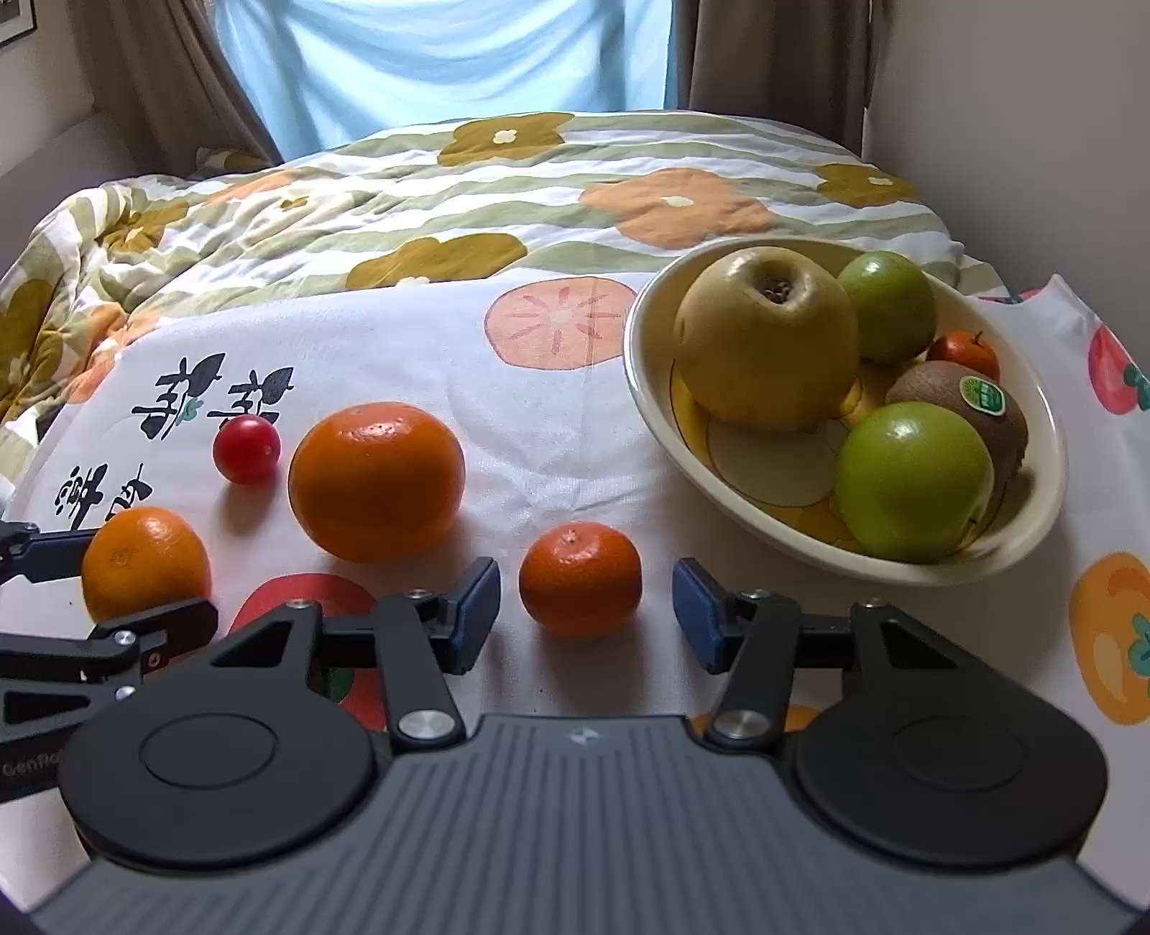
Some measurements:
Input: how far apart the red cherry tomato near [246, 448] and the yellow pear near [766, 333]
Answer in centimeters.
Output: About 20.7 centimeters, straight-line.
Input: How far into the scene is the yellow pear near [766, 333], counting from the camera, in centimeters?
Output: Roughly 16.8 centimeters.
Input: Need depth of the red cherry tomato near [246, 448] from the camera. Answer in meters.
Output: It's about 0.195 meters away.
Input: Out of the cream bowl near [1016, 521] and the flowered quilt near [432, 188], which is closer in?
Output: The cream bowl is closer to the camera.
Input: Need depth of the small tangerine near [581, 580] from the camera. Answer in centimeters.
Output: 13.4 centimeters or so.
